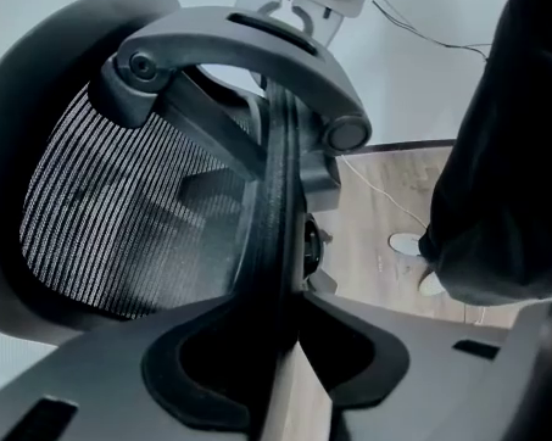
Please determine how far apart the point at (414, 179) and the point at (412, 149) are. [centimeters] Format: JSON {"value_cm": 25.6}
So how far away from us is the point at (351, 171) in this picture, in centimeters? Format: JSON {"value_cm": 114.4}
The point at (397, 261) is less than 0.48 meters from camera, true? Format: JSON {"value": false}
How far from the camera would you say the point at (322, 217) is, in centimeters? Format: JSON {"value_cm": 111.6}
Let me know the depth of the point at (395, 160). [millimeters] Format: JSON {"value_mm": 1074}
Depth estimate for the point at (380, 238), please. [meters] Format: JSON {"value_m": 0.966}
